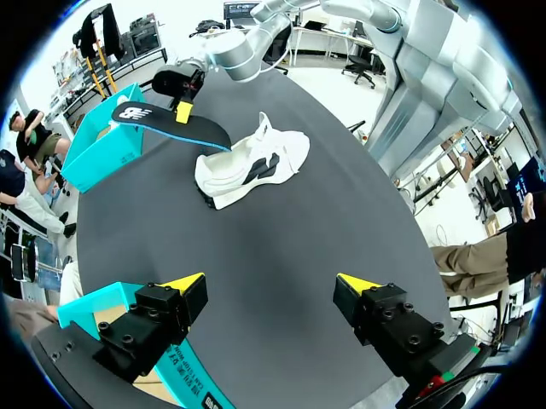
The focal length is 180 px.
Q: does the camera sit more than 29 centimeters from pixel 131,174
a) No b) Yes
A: b
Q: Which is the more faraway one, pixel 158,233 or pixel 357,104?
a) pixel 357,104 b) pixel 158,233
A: a
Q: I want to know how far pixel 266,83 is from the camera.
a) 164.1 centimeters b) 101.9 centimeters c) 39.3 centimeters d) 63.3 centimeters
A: d
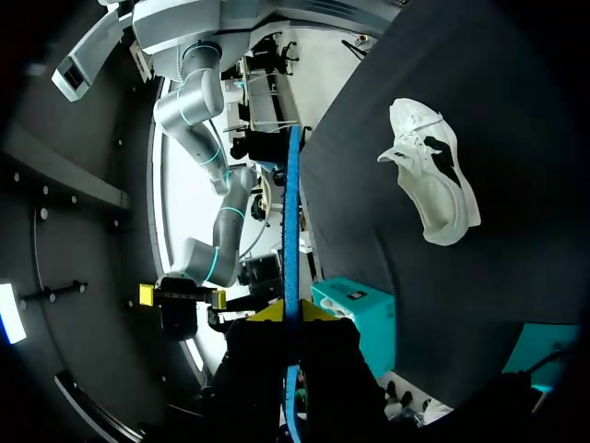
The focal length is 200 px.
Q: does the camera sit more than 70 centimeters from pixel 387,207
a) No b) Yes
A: a
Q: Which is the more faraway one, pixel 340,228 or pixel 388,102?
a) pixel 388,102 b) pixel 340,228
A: b
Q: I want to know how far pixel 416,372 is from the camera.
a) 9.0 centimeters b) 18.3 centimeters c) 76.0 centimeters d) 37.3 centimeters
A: d
